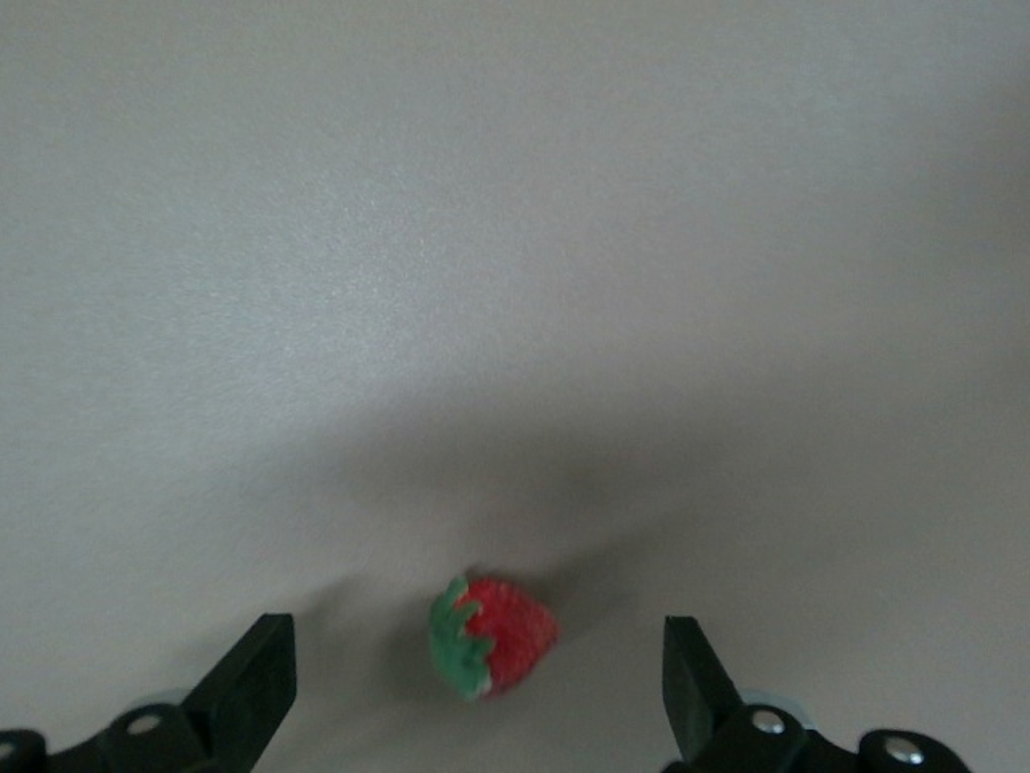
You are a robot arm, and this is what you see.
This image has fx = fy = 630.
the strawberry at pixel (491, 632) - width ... 3.1 centimeters
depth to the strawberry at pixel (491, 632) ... 16.5 centimeters
